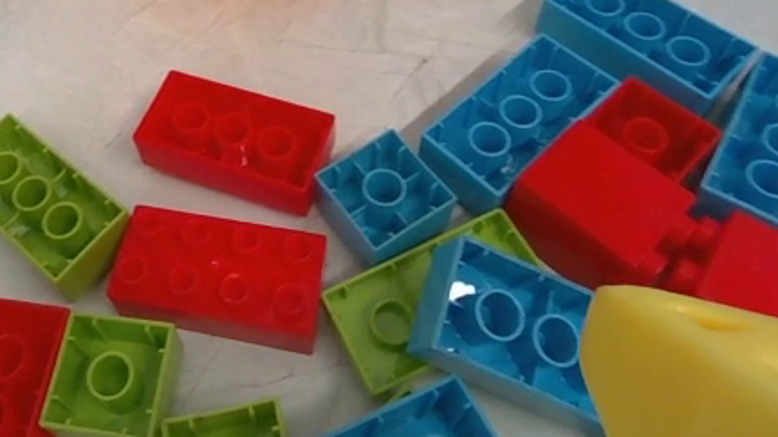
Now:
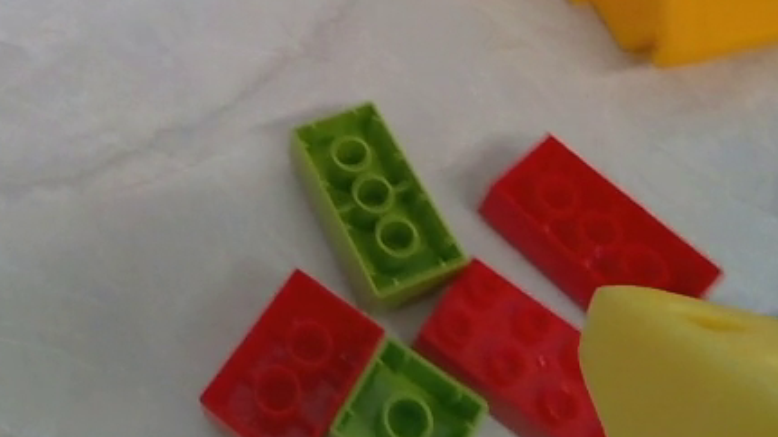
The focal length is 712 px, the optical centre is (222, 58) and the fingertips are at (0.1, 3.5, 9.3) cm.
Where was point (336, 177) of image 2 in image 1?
out of view
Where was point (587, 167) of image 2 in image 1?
[209, 82]
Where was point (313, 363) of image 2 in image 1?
[13, 373]
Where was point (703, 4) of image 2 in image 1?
out of view
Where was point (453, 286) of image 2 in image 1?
[126, 238]
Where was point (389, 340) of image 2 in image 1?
[75, 315]
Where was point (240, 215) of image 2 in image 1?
out of view
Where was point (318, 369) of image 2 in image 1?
[19, 376]
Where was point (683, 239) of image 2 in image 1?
[299, 104]
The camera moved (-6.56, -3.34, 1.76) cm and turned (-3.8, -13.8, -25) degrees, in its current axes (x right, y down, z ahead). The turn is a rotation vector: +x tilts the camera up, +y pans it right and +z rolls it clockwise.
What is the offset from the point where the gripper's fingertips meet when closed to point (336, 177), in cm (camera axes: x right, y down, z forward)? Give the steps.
In image 1: out of view, so can't triangulate
Depth by eye ≈ 24.1 cm
Right of the camera = (x − centre x) × depth ÷ focal length = (336 − 222) × 24.1 ÷ 712 = 3.9 cm
Down from the camera = (y − centre y) × depth ÷ focal length = (177 − 58) × 24.1 ÷ 712 = 4.0 cm
Offset = (right, down, depth) − fingertips = (3.9, 4.0, 24.1) − (0.1, 3.5, 9.3) = (3.8, 0.5, 14.8) cm
Between the fingers? no
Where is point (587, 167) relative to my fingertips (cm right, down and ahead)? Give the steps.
In image 1: (209, 82)
Lens distortion: small
Without the rotation = (209, 82) rotated by (3.8, 13.8, 25) degrees = (379, 66)
Shift in x = 379 − 587 = -208 px
Pixels from centre = 379 − 222 = 157 px
Depth = (focal length × move right − pixels from centre × move ahead) ÷ shift = (712 × (-6.56) − 157 × 1.76) ÷ (-208) = (-4670.72 − 276.32) ÷ (-208) = -4947.04 ÷ (-208) = 23.8 cm
Right of the camera = (x − centre x) × depth ÷ focal length = (587 − 222) × 23.8 ÷ 712 = 12.2 cm
Down from the camera = (y − centre y) × depth ÷ focal length = (167 − 58) × 23.8 ÷ 712 = 3.6 cm
Offset = (right, down, depth) − fingertips = (12.2, 3.6, 23.8) − (0.1, 3.5, 9.3) = (12.1, 0.1, 14.5) cm
Between the fingers? no
